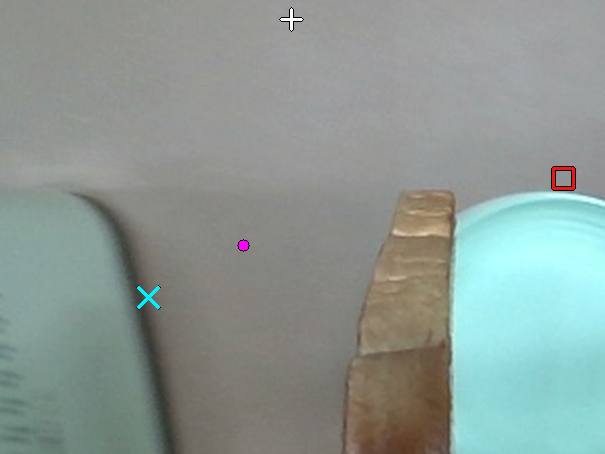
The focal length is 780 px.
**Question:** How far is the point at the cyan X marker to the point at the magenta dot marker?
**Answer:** It's about 7.2 centimeters.

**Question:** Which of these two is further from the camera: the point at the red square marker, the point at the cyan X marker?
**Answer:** The point at the cyan X marker is farther.

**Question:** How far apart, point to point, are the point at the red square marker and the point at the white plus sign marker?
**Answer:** Somewhere around 19.5 centimeters.

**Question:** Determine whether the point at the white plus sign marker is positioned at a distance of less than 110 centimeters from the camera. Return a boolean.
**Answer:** true

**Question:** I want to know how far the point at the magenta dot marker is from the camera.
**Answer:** Somewhere near 51.0 centimeters.

